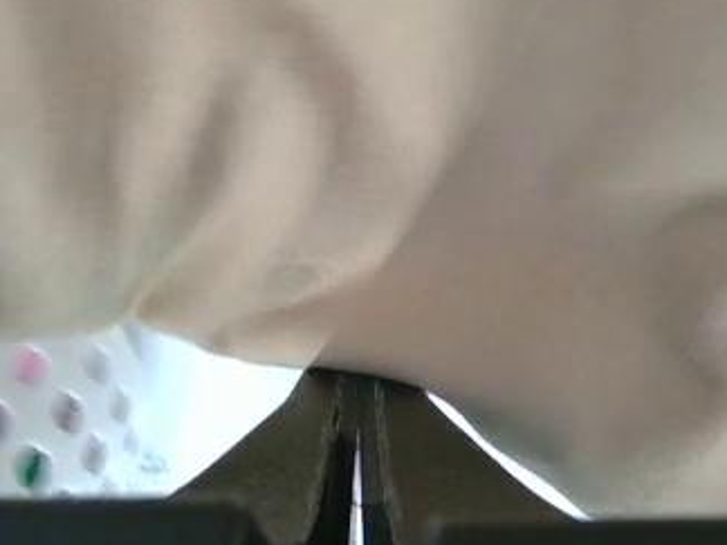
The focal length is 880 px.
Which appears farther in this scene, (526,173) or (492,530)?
(526,173)

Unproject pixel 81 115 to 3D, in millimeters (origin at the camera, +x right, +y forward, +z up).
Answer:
(-46, 142, 26)

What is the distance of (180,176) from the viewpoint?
0.14m

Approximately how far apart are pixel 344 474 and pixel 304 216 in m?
0.06

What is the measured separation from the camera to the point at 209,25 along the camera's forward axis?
0.439ft

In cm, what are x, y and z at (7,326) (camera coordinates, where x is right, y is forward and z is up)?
(-6.2, 15.5, -0.9)

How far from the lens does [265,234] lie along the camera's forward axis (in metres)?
0.15

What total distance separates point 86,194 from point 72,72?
0.066 feet

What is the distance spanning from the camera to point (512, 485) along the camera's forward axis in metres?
0.09

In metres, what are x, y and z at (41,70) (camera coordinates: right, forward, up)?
(-0.051, 0.139, 0.032)

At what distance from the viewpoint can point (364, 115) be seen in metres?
0.14

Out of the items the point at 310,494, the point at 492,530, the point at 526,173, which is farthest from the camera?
the point at 526,173

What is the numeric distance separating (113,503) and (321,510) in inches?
1.75

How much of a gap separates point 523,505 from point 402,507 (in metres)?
0.01

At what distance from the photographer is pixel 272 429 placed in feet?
0.33

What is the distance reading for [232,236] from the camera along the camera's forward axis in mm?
147

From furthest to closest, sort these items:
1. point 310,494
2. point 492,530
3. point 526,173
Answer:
point 526,173 → point 310,494 → point 492,530

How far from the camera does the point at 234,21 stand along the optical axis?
133mm

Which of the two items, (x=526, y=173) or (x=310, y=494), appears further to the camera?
(x=526, y=173)

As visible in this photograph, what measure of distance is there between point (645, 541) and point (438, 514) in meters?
0.05

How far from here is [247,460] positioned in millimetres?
92

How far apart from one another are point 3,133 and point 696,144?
115mm
